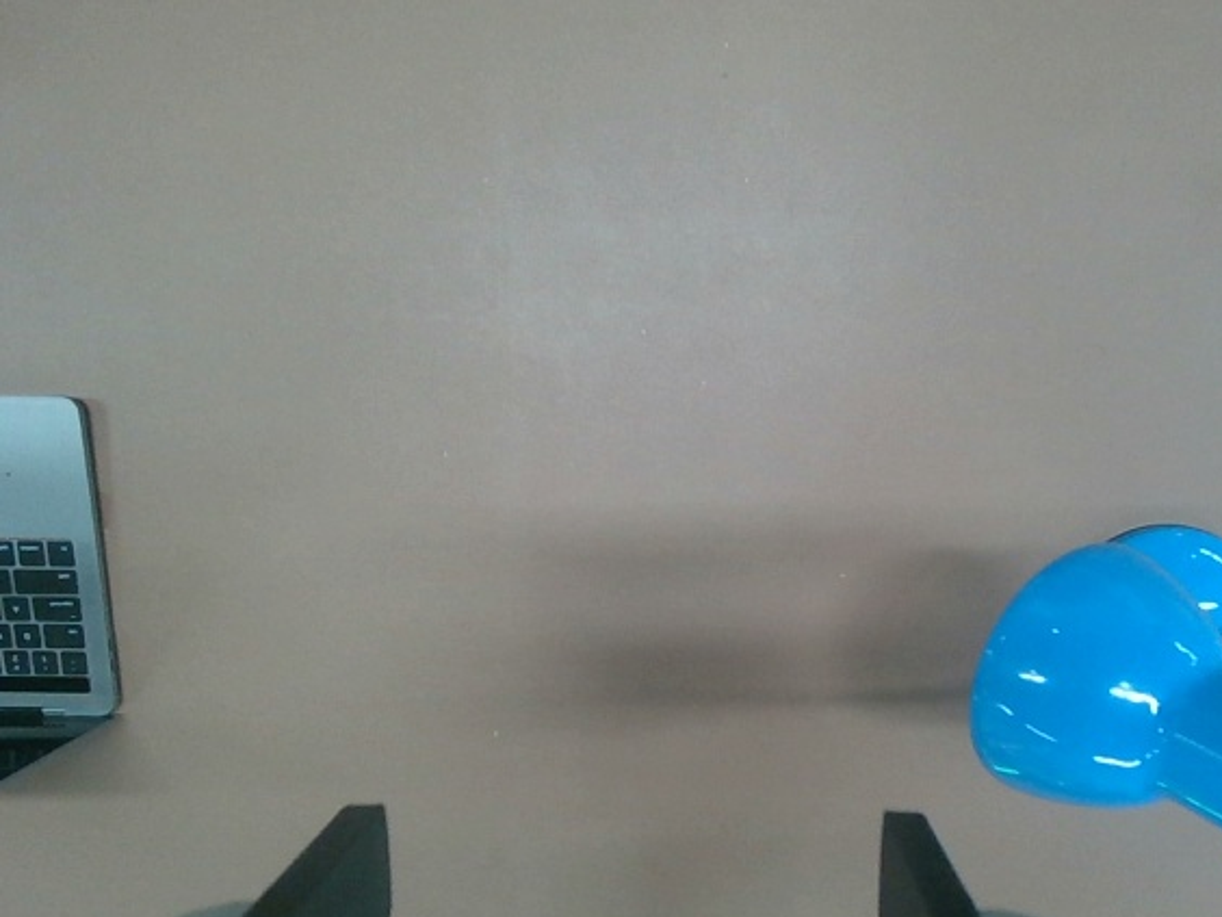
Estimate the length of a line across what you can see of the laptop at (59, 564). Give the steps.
True span ≈ 22.7 cm
Edges: (59, 397), (59, 746)
Apparent span = 746 − 397 = 349 px
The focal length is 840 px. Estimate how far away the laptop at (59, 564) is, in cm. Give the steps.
Distance = focal length × true span / apparent span = 840 × 22.7 / 349 = 54.6 cm
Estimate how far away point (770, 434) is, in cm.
53.6
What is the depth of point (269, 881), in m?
0.59
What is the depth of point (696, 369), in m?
0.53
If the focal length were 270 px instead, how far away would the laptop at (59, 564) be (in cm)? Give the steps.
Distance = focal length × true span / apparent span = 270 × 22.7 / 349 = 17.6 cm
